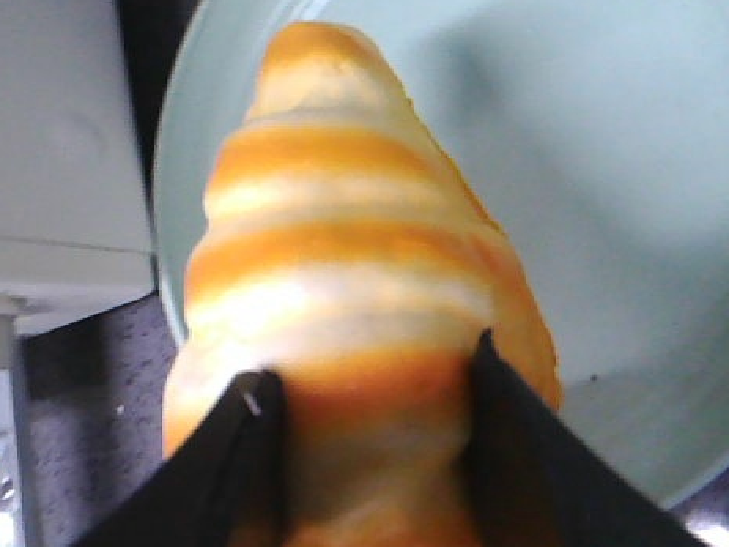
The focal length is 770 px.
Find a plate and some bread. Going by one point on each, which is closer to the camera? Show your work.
Plate: at (621, 35), depth ~ 19.9 cm
Bread: at (351, 268), depth ~ 10.7 cm
Depths: 10.7 < 19.9
Closer: bread
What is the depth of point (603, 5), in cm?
20.2
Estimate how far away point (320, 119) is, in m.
0.123
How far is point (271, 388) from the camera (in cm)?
9.8
